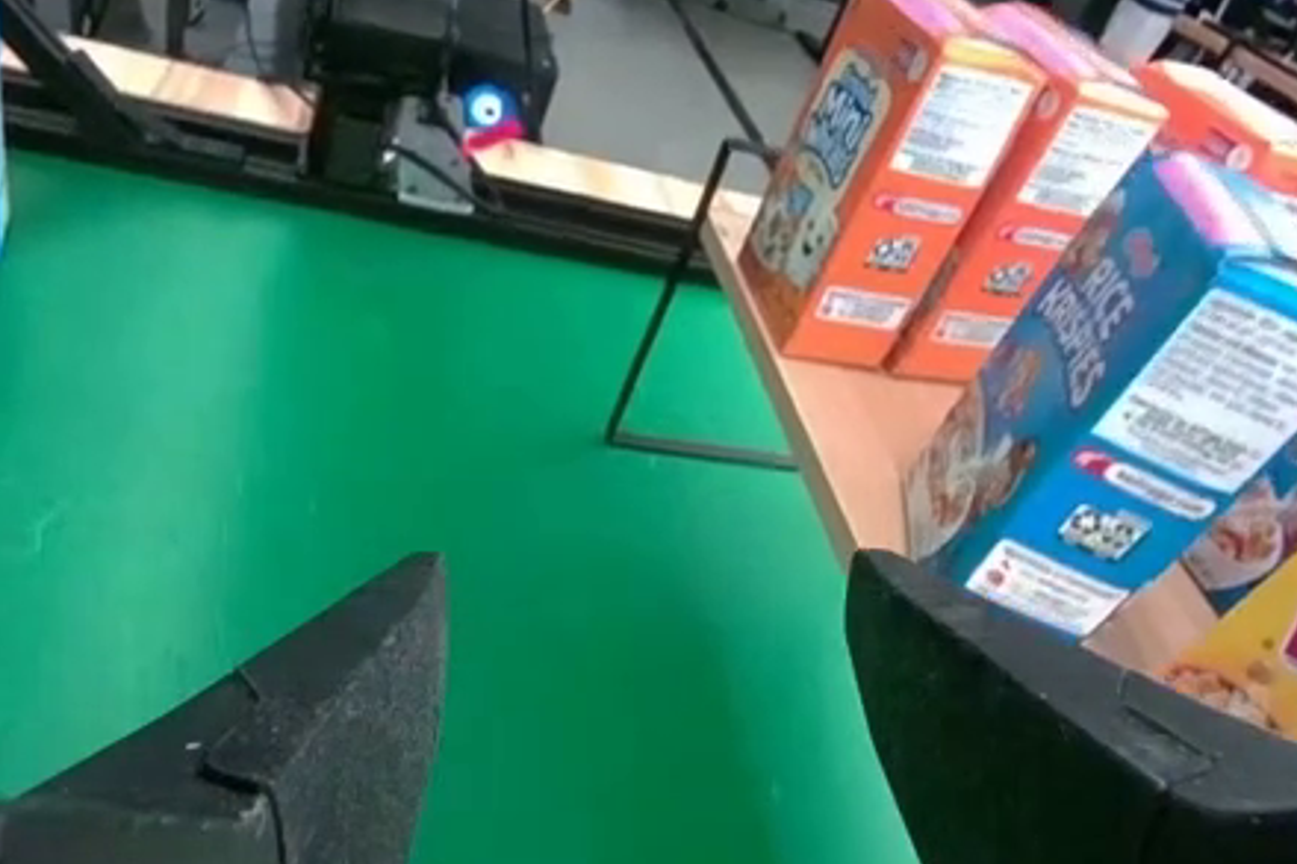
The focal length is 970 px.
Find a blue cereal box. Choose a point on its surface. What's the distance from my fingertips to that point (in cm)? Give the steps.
Where the fingertips would meet: pixel (678, 610), depth ≈ 10.9 cm
Blue cereal box: pixel (1192, 337), depth ≈ 20.4 cm
Ahead = object depth − fingertip depth = 20.4 − 10.9 = 9.5 cm
Right of the fingertips ≈ 11.9 cm
Down from the fingertips ≈ -4.2 cm
Straight-line distance = √(ahead² + right² + down²) = √(9.5² + 11.9² + (-4.2)²) = 15.8 cm
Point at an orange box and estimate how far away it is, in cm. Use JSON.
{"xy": [924, 92], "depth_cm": 29.7}
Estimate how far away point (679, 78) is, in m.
3.665
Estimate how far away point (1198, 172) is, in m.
0.235
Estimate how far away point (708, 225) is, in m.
0.440
